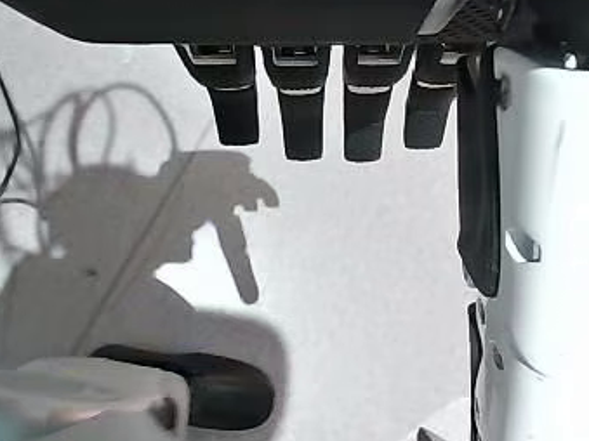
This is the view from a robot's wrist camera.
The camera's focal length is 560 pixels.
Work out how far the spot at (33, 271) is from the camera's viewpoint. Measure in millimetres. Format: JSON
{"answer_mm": 584}

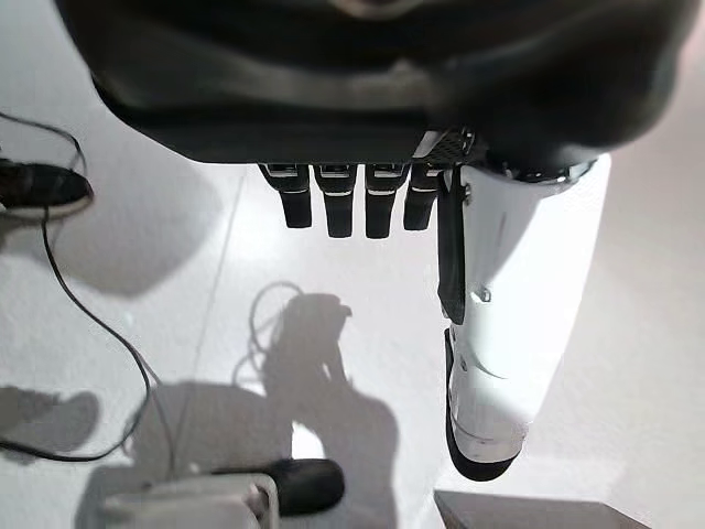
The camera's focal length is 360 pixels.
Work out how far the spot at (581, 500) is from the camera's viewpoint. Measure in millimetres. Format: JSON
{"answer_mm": 545}

